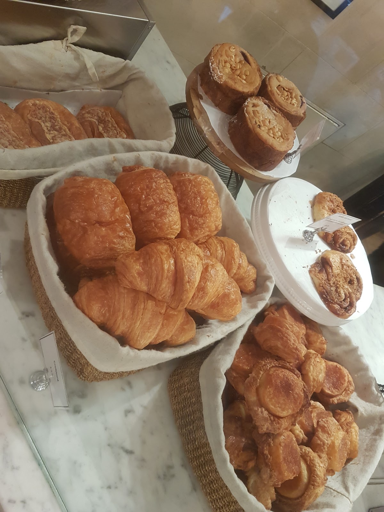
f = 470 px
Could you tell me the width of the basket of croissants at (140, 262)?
Approximately 11.8 inches
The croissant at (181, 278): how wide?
Approximately 3.0 inches
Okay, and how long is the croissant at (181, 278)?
Approximately 5.8 inches
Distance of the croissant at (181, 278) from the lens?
Approximately 21.1 inches
